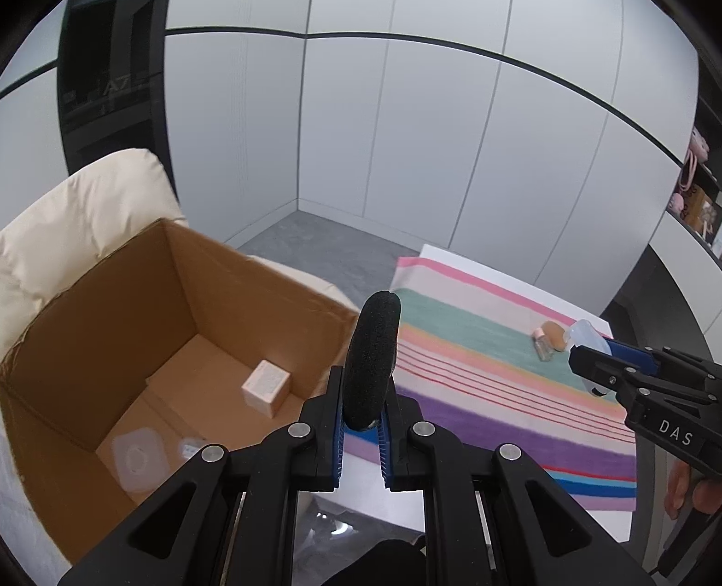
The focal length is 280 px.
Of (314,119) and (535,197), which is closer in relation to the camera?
(535,197)

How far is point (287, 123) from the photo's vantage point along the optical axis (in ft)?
3.899

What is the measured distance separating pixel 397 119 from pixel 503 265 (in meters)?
0.831

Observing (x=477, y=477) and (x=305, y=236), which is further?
(x=305, y=236)

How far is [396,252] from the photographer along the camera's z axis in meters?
1.396

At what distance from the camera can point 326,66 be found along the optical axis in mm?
1006

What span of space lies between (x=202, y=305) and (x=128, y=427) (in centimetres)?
22.2

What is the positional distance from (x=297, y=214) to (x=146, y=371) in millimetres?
1382

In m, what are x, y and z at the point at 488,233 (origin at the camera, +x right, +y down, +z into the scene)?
(0.585, -0.274, 1.184)

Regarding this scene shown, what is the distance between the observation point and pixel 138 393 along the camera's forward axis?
0.304 metres

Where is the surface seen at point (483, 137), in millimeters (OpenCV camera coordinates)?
(496, -634, 941)

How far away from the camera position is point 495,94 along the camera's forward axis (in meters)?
0.805

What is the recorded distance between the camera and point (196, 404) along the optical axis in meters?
0.322

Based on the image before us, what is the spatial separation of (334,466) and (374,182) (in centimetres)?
137.0

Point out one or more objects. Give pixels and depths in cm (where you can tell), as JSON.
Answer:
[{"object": "clear flat packet", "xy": [139, 459]}, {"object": "small pale pink carton", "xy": [266, 387], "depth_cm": 31.9}, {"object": "open cardboard box", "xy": [183, 287], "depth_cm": 34.2}]

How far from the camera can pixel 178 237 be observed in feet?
0.899

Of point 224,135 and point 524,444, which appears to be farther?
point 224,135

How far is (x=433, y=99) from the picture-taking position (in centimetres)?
93.6
